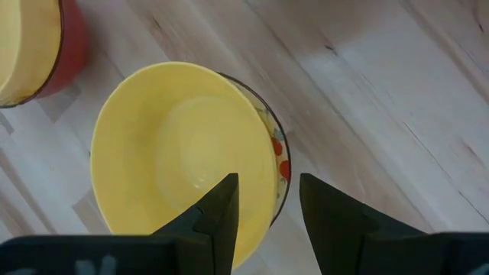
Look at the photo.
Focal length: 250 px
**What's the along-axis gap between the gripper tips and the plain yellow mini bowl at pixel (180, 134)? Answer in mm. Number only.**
74

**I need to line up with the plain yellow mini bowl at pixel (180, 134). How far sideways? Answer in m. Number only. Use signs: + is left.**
+0.058

